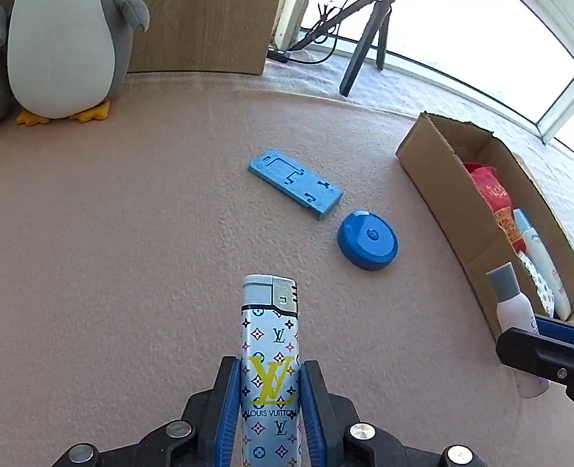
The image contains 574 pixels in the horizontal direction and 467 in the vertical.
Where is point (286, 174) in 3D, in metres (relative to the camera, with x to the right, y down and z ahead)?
(0.000, -0.050, 0.271)

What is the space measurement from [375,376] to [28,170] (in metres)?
0.32

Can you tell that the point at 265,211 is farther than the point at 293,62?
No

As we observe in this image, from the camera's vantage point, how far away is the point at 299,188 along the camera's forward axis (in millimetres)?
263

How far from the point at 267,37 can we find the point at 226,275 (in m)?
0.31

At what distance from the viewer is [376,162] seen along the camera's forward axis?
33.2 centimetres

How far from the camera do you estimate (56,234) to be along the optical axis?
18.7 cm

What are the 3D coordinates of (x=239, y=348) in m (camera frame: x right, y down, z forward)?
(-0.028, 0.067, 0.181)

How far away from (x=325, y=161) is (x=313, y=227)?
0.281ft

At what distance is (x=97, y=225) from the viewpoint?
0.20 metres

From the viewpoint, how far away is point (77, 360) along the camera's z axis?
0.15 meters

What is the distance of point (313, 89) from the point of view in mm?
397

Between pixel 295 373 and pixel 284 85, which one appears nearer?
pixel 295 373

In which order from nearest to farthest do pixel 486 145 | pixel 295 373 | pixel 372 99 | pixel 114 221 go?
pixel 295 373, pixel 114 221, pixel 486 145, pixel 372 99

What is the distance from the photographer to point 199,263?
0.21 meters

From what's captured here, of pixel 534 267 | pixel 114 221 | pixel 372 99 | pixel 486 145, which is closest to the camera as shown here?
pixel 114 221

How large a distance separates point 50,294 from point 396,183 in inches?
12.51

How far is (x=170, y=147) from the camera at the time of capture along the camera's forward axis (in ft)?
0.86

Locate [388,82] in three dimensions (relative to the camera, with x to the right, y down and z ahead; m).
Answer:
(0.174, -0.265, 0.504)

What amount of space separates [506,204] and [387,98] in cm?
25.7

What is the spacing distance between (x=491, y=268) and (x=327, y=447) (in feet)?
0.81

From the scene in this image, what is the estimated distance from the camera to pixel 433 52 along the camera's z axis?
0.57 m

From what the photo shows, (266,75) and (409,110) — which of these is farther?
(409,110)
